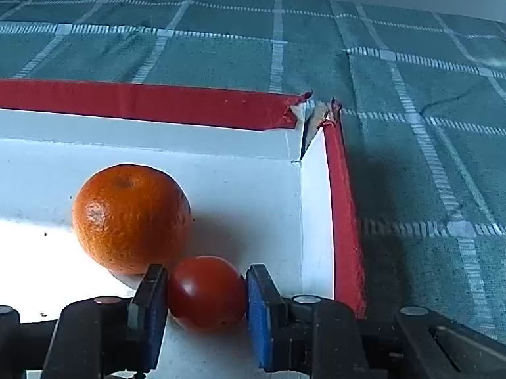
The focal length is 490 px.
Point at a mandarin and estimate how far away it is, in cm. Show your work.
Position in the image: (129, 218)
Edge pixels: (79, 243), (187, 197)
Apparent size = √((187 - 79)² + (243 - 197)²) = 117 px
Physical size ≈ 4.3 cm
Depth = focal length × physical size / apparent size = 490 × 4.3 / 117 = 18.0 cm
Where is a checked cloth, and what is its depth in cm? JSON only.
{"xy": [474, 149], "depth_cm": 26.2}
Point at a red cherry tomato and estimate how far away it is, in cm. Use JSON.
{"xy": [208, 291], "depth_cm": 13.2}
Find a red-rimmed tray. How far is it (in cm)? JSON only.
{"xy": [80, 100], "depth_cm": 24.4}
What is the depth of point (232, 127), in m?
0.241
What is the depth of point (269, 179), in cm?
23.2
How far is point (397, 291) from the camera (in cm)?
17.7
